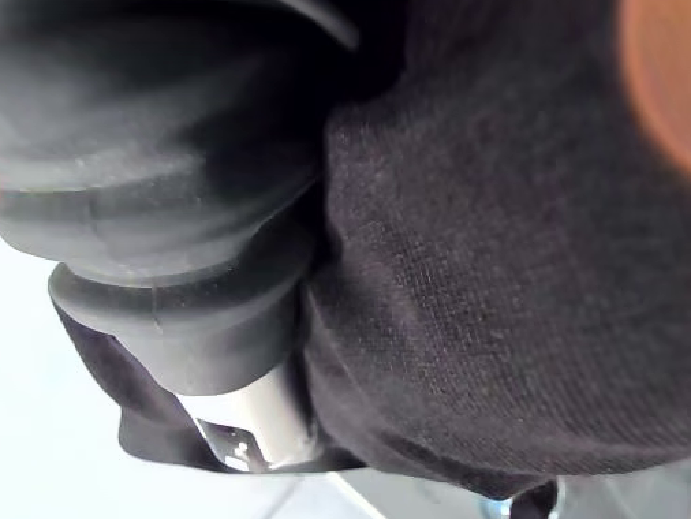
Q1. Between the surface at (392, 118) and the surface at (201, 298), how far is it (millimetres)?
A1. 38 millimetres

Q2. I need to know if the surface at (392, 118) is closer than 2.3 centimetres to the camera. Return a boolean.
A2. False

